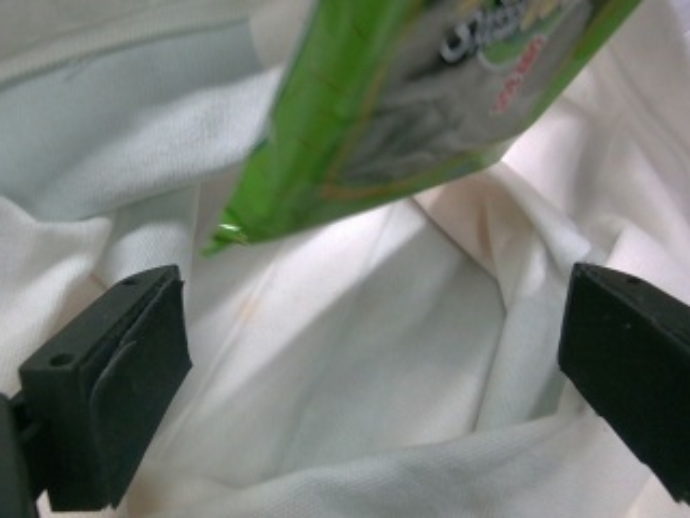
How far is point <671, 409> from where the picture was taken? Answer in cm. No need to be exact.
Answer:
7 cm
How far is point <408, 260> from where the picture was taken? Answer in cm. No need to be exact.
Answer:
20 cm
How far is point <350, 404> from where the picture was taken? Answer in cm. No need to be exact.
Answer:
16 cm
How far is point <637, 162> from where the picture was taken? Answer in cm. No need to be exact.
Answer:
21 cm
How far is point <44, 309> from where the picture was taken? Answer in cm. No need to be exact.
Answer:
11 cm
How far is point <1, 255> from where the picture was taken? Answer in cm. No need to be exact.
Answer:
10 cm
